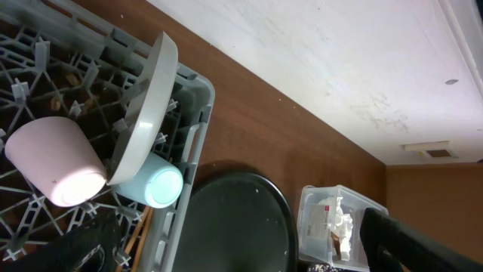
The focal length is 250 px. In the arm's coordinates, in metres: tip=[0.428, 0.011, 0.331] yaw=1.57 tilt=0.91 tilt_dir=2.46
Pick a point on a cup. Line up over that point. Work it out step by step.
Cup: at (49, 150)
Going straight down, the gripper lands at: (94, 195)
Offset right in the picture ≈ -0.059 m
Offset up in the picture ≈ 0.048 m
Picture right, in the arm's axes = (cos(yaw), sin(yaw)) = (cos(1.57), sin(1.57)) = (0.001, 1.000)
Picture up, in the arm's axes = (-sin(yaw), cos(yaw)) = (-1.000, 0.001)
Move = offset right * picture right + offset up * picture up = -0.059 * (0.001, 1.000) + 0.048 * (-1.000, 0.001) = (-0.048, -0.059) m
Goal = tip + move = (0.428, 0.011) + (-0.048, -0.059) = (0.380, -0.048) m
Length of the move = sqrt((-0.048)^2 + (-0.059)^2) = 0.076 m
Already lined up (within 0.02 m)? 0.076 >= 0.02, so no
